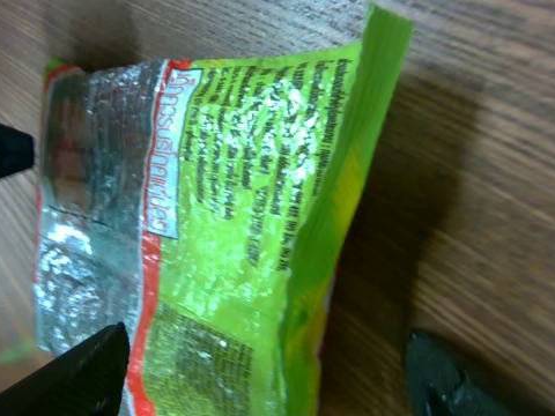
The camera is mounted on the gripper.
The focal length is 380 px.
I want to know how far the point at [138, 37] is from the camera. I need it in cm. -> 14.1 centimetres.
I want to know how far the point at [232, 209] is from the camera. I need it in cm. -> 9.3 centimetres.
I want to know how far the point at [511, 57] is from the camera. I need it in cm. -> 8.0 centimetres.
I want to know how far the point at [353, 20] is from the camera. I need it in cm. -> 9.6 centimetres.
